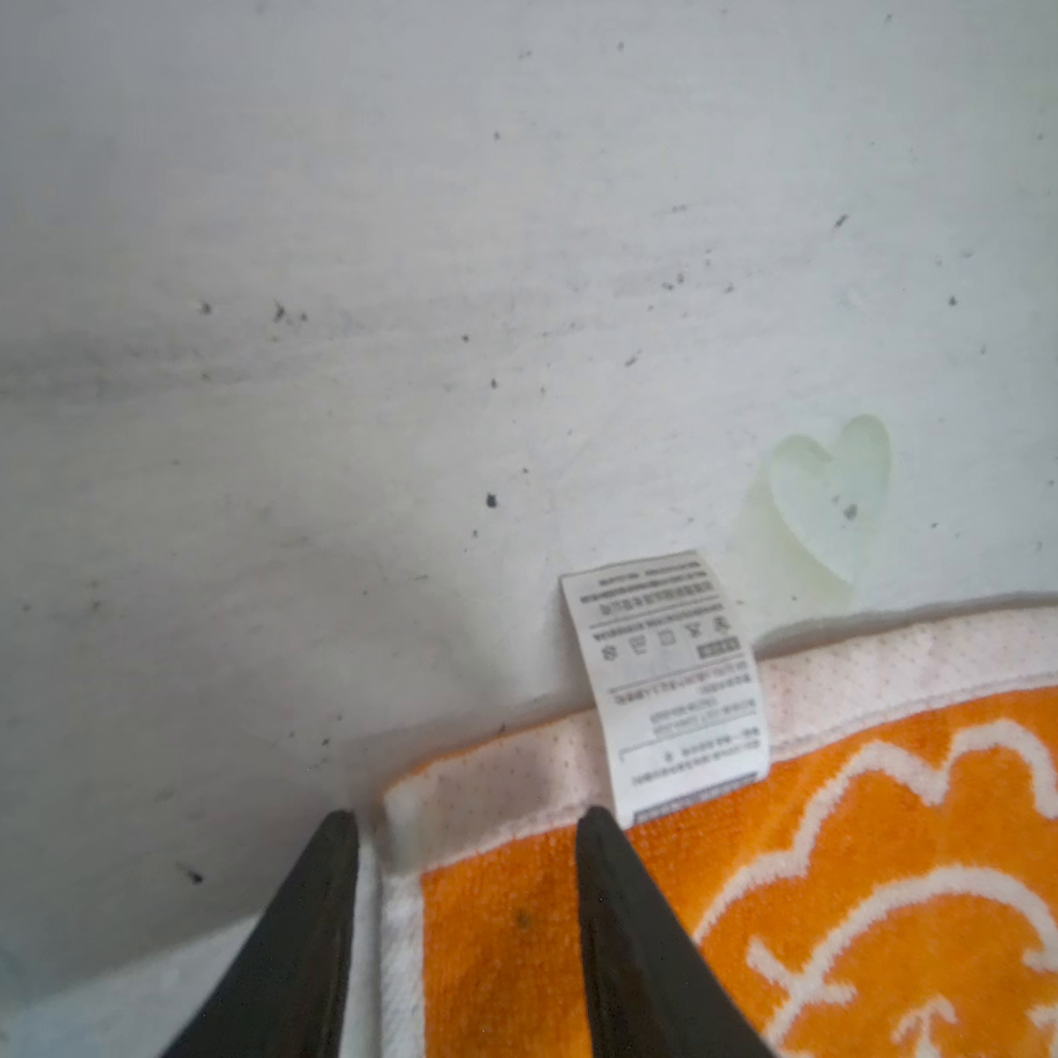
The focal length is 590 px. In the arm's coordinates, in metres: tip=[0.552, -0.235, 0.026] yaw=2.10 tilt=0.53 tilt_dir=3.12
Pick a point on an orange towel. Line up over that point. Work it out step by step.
Orange towel: pixel (946, 890)
Spot straight below the gripper: (450, 825)
Offset right in the image: about 0.121 m
Offset up in the image: about -0.034 m
Image right, in the arm's axes = (cos(yaw), sin(yaw)) = (cos(2.10), sin(2.10)) = (-0.505, 0.863)
Image up, in the arm's axes = (-sin(yaw), cos(yaw)) = (-0.863, -0.505)
Move = offset right * image right + offset up * image up = 0.121 * (-0.505, 0.863) + (-0.034) * (-0.863, -0.505) = (-0.032, 0.122) m
New position = tip + move = (0.552, -0.235) + (-0.032, 0.122) = (0.520, -0.113) m
Distance to move = sqrt((-0.032)^2 + 0.122^2) = 0.126 m
Lined up before the move (within 0.02 m)? 0.126 >= 0.02, so no
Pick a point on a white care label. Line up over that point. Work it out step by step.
White care label: pixel (670, 663)
Spot straight below the gripper: (450, 825)
Offset right in the image: about 0.042 m
Offset up in the image: about 0.024 m
Image right, in the arm's axes = (cos(yaw), sin(yaw)) = (cos(2.10), sin(2.10)) = (-0.505, 0.863)
Image up, in the arm's axes = (-sin(yaw), cos(yaw)) = (-0.863, -0.505)
Move = offset right * image right + offset up * image up = 0.042 * (-0.505, 0.863) + 0.024 * (-0.863, -0.505) = (-0.042, 0.024) m
New position = tip + move = (0.552, -0.235) + (-0.042, 0.024) = (0.510, -0.211) m
Distance to move = sqrt((-0.042)^2 + 0.024^2) = 0.048 m
Lined up before the move (within 0.02 m)? 0.048 >= 0.02, so no
